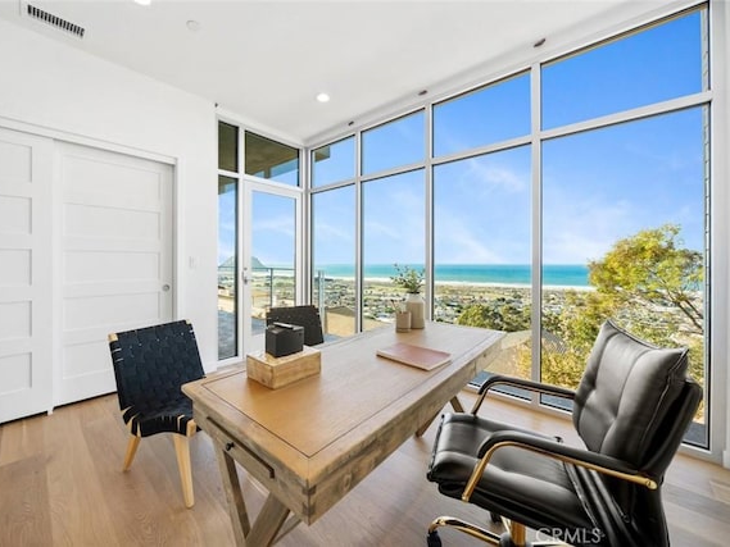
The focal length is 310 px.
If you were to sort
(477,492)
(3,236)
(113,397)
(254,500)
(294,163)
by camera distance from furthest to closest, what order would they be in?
(294,163) → (113,397) → (3,236) → (254,500) → (477,492)

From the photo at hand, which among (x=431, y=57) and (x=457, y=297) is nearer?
(x=431, y=57)

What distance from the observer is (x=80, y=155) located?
251 cm

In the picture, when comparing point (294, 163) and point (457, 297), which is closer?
point (457, 297)

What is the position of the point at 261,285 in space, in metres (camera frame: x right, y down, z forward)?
(-1.35, 0.15, 3.96)

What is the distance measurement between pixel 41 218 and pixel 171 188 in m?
1.03

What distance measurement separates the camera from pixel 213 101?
127 inches

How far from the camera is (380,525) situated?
57.6 inches

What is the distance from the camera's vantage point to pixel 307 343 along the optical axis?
2.44 metres

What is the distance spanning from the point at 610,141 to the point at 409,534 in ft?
9.56

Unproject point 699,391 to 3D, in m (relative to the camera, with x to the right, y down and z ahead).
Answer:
(0.87, 0.31, 0.86)

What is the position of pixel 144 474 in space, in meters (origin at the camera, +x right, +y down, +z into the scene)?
(-1.27, 1.15, 1.72)

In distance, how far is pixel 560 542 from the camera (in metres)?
1.30

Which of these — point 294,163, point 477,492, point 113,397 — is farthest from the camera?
point 294,163

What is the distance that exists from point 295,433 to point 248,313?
316 centimetres

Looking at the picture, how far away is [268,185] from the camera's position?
3.94 m

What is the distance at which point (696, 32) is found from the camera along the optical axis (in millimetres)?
2133

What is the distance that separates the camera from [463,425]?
140cm

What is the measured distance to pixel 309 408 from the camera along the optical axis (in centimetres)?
102

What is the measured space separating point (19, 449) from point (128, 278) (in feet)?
4.59

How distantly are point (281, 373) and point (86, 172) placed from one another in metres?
2.78

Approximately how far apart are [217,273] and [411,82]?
279 centimetres

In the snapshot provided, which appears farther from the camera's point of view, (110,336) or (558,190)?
(558,190)
